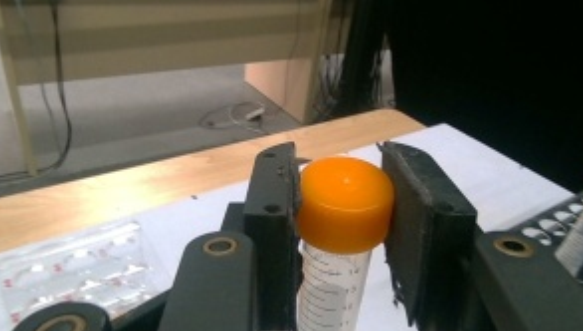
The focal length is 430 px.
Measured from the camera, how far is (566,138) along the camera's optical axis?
102.3 cm

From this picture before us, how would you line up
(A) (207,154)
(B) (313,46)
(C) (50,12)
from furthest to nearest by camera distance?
(B) (313,46), (C) (50,12), (A) (207,154)

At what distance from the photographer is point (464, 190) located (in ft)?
1.589

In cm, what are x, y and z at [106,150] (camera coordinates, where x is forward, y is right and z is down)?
(167.0, -71.7, -5.8)

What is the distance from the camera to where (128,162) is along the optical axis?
1.621m

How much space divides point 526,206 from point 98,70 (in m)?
1.354

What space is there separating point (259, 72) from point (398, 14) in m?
0.990

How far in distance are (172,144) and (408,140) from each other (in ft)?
4.471

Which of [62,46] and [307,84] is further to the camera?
[307,84]

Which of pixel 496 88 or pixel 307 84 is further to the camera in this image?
pixel 307 84

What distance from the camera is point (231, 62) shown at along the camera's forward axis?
166.6cm

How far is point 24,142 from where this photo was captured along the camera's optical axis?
4.726ft

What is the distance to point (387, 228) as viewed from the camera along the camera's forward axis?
0.315 feet

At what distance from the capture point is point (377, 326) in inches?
12.33

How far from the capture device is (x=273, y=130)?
6.460 ft

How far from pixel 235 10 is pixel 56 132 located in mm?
865

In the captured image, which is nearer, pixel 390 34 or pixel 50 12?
pixel 50 12

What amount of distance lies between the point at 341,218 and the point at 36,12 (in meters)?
1.444

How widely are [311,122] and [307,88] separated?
165mm

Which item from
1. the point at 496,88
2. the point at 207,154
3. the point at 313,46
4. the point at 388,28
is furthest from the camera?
the point at 313,46

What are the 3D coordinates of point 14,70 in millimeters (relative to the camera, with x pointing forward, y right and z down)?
(1297, -834, -285)

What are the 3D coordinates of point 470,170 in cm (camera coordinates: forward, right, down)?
(52.4, 21.8, 0.6)

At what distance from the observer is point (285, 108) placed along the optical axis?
214.2 cm
